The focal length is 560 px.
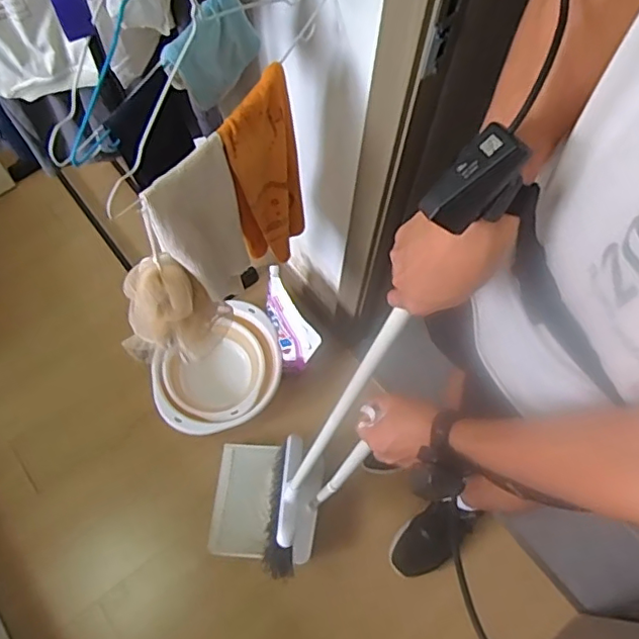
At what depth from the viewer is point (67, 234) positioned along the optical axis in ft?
4.933

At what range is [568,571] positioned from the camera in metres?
1.290

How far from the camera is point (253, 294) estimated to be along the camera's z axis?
60.06 inches

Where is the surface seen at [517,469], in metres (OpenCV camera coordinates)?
(0.146, 0.112, 0.437)

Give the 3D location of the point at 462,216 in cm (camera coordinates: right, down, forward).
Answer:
(9.3, -6.9, 37.9)

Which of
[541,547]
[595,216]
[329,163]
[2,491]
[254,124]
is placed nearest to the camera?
[595,216]

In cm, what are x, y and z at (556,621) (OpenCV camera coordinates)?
(49.0, 63.0, 123.5)

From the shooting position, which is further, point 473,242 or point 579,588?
point 579,588

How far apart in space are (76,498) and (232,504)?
34.6 centimetres

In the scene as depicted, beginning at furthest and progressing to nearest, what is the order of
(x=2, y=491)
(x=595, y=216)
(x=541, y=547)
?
1. (x=541, y=547)
2. (x=2, y=491)
3. (x=595, y=216)

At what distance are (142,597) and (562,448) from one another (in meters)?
1.108

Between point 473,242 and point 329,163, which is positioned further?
point 329,163

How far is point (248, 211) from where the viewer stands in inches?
32.71

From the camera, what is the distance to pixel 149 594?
48.07 inches

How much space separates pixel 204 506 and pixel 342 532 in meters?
0.320

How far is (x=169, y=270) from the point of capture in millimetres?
757

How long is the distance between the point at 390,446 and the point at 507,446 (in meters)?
0.165

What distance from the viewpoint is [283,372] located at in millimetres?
1376

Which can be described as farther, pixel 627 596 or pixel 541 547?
pixel 541 547

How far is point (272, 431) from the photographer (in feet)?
4.282

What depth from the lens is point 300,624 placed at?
1.230m

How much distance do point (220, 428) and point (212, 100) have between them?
2.463ft

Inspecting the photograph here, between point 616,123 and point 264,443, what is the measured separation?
107.2cm
